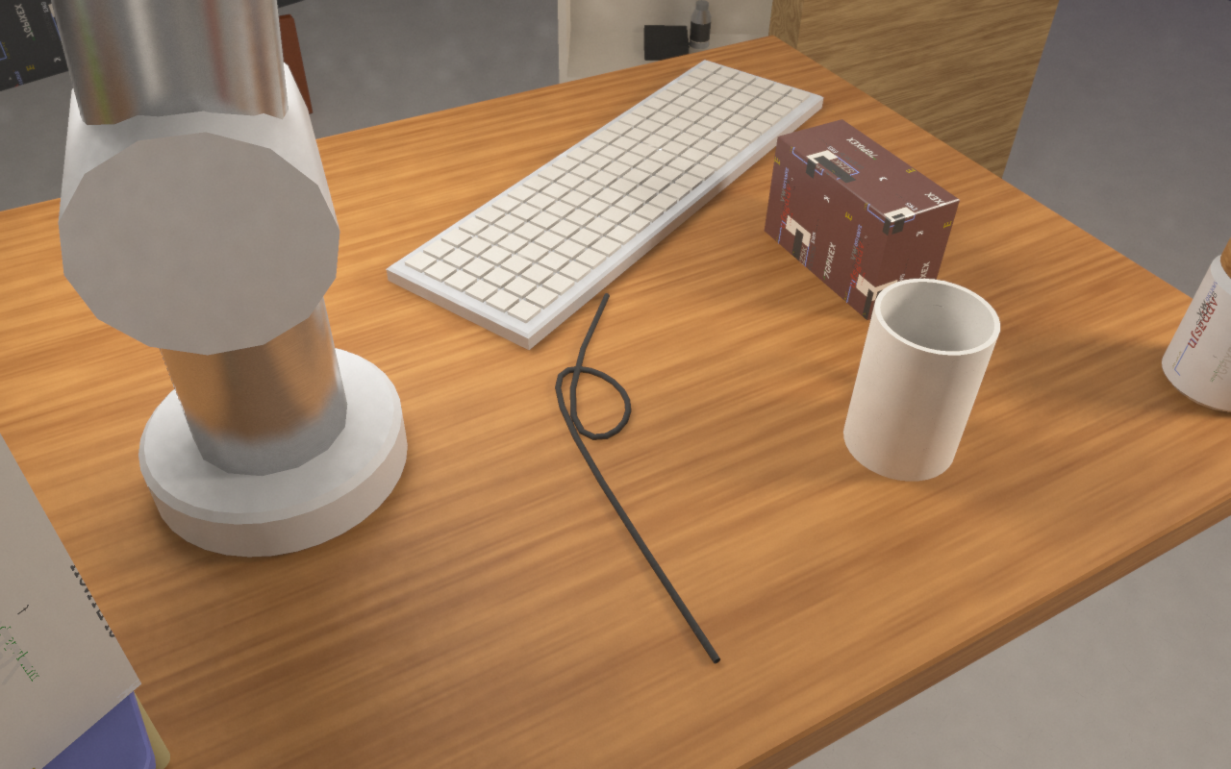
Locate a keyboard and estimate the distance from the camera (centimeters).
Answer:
[602, 203], 77.0 centimeters

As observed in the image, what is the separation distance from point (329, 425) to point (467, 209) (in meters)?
0.300

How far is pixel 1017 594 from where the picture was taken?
0.526 m

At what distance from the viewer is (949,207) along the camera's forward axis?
0.661 metres

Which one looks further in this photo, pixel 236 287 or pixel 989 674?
pixel 989 674

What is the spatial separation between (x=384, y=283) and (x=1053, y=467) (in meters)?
0.463

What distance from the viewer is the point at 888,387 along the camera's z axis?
54.8 cm

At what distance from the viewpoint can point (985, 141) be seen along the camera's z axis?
2258 millimetres

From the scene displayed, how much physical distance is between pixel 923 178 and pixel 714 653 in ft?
1.214

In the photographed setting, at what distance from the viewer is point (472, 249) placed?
0.720 m

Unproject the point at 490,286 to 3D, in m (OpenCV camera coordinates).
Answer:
(-0.086, -0.068, 0.688)

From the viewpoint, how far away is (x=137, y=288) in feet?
1.366

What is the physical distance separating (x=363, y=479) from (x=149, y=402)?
0.182m

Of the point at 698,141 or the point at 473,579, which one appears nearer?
the point at 473,579

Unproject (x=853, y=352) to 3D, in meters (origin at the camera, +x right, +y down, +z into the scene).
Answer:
(0.161, -0.022, 0.670)

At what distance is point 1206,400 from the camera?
62.8 centimetres

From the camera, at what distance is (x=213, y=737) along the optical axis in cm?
45.8

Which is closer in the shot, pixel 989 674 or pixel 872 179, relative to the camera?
pixel 872 179
